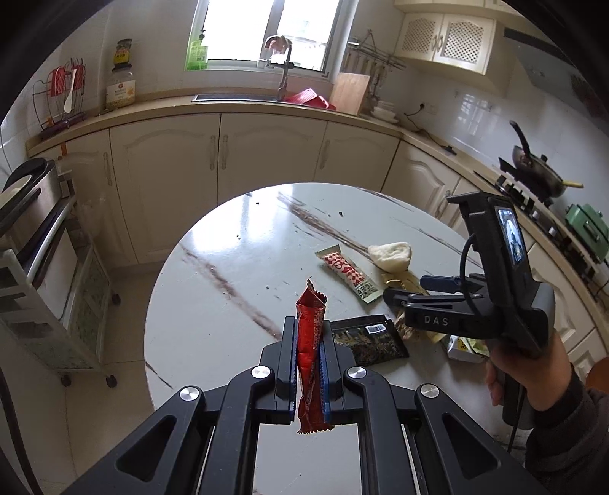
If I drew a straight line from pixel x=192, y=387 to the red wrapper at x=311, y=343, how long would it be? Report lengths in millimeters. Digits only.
55
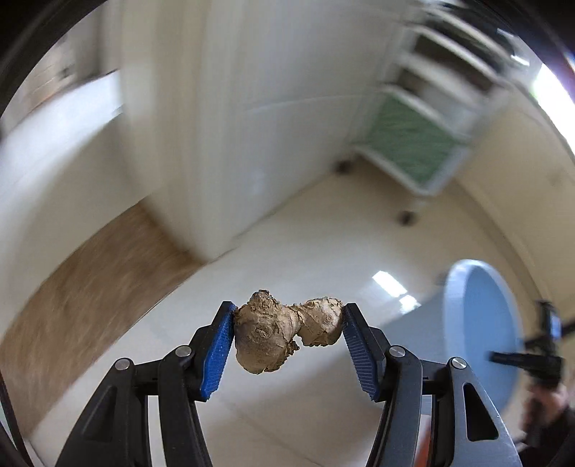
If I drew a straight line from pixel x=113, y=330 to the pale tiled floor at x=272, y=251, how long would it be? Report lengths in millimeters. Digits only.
310
